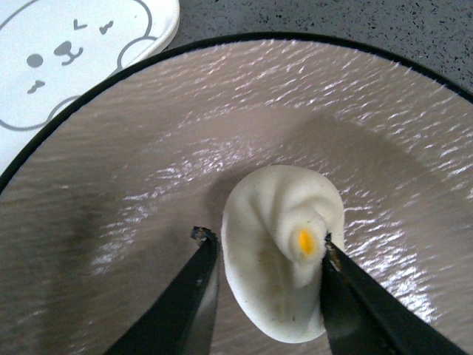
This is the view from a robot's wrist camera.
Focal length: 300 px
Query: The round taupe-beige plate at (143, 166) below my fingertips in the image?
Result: No.
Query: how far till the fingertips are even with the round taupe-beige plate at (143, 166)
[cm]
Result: Roughly 3.2 cm.
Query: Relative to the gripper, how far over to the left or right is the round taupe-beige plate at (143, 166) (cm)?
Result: 4.9 cm to the left.
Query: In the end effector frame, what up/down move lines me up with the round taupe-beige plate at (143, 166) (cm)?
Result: 1.0 cm up.
